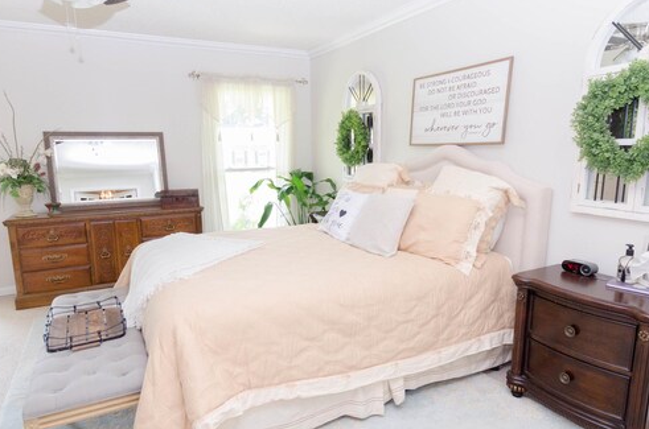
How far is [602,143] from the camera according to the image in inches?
84.8

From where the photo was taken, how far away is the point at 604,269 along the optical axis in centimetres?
235

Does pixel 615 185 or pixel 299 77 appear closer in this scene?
pixel 615 185

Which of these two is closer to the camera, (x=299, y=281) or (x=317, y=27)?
(x=299, y=281)

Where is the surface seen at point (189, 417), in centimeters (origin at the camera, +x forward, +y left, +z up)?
(168, 54, -82)

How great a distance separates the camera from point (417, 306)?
2225 mm

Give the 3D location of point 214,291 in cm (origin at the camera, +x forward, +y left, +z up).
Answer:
(195, 51, -36)

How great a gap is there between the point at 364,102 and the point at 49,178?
123 inches

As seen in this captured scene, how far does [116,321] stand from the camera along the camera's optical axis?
216cm

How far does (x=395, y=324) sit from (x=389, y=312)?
0.08 meters

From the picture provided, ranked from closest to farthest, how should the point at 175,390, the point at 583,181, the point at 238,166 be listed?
the point at 175,390 → the point at 583,181 → the point at 238,166

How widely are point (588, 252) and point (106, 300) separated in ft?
9.16

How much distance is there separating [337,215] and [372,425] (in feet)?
4.91

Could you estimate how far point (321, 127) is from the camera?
16.4 feet

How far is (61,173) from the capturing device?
13.4 feet

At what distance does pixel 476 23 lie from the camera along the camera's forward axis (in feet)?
9.72

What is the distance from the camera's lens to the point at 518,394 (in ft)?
7.68

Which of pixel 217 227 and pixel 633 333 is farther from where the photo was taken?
pixel 217 227

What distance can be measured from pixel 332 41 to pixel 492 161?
2445 millimetres

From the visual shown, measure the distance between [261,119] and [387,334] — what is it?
3.41m

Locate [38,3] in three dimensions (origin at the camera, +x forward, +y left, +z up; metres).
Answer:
(3.35, 2.24, 1.66)

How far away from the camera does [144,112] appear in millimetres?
4403

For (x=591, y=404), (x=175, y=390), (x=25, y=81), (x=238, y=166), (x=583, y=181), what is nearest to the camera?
(x=175, y=390)
